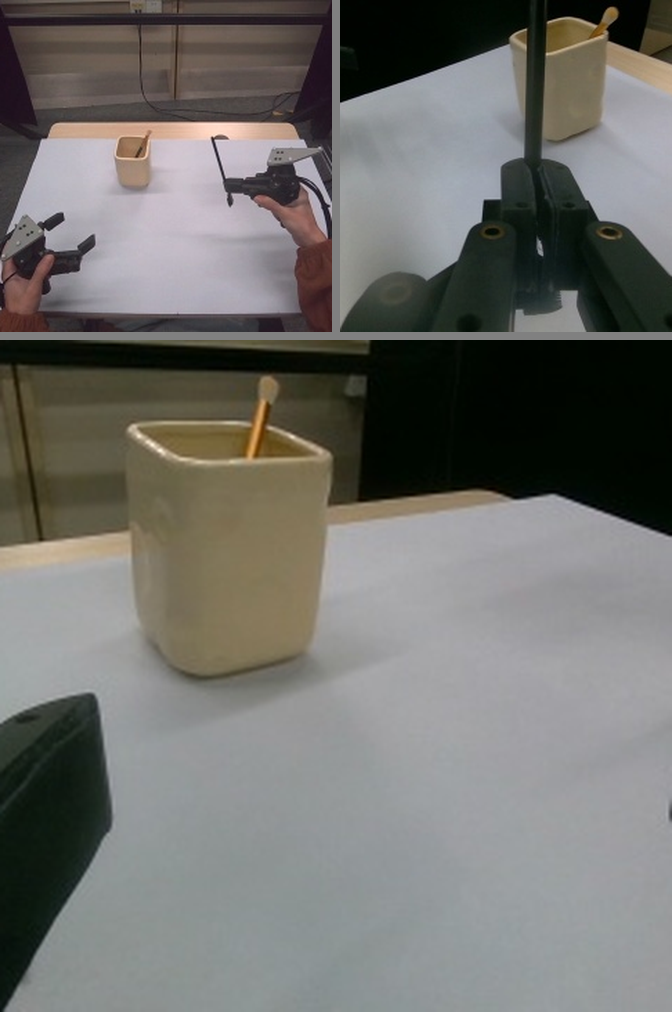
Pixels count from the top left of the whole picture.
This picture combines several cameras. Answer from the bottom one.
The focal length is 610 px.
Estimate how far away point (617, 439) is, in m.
1.12
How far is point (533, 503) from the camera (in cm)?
67.2
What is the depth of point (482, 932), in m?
0.20
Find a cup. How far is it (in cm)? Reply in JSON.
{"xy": [228, 542], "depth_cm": 26.9}
